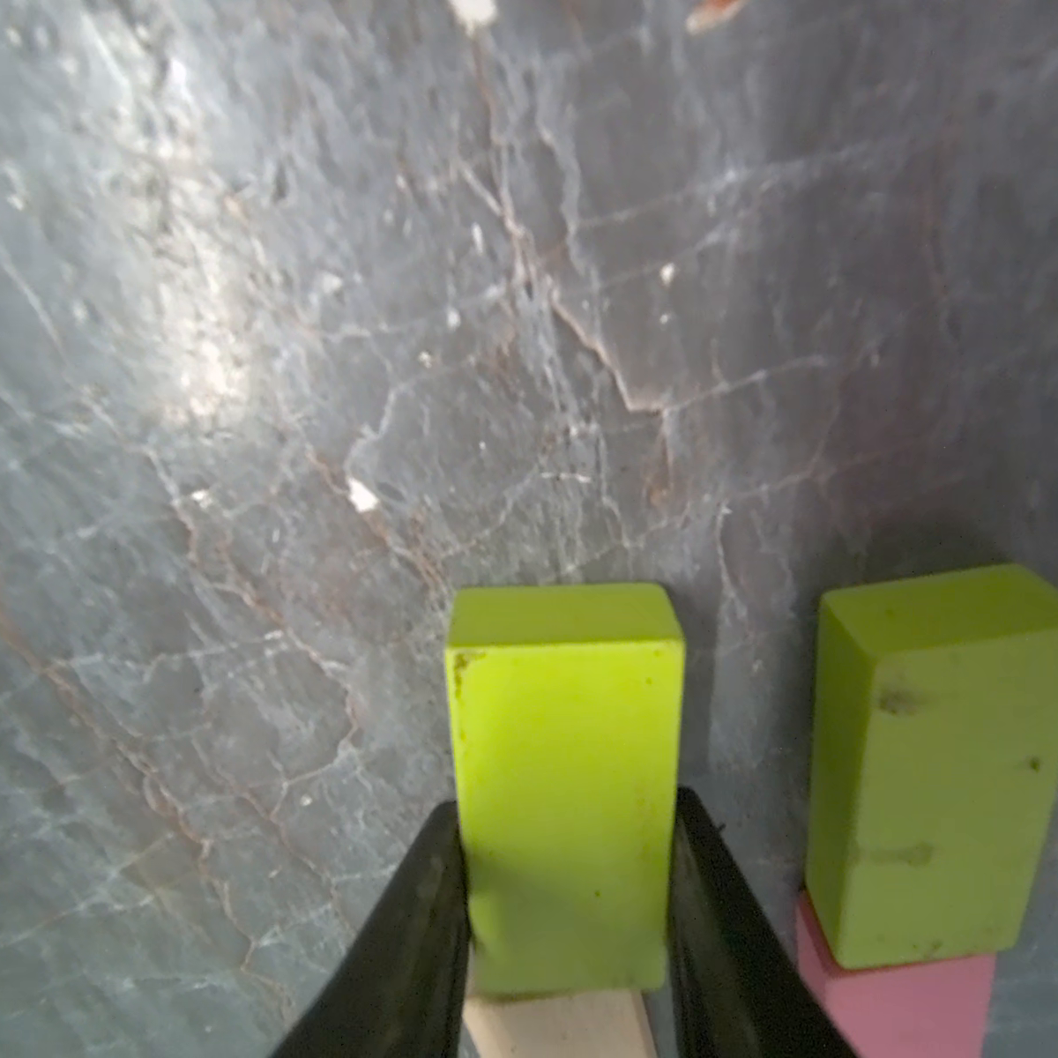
The distance between the lens and the pink block at [901, 1002] is 4 in.
The nearer to the camera, of the green block at [566, 706] and the tan block at [557, 1020], is the green block.
The green block at [566, 706] measures 1 in across.
The straight-line distance between the green block at [566, 706] and the pink block at [901, 1002] is 3 in.
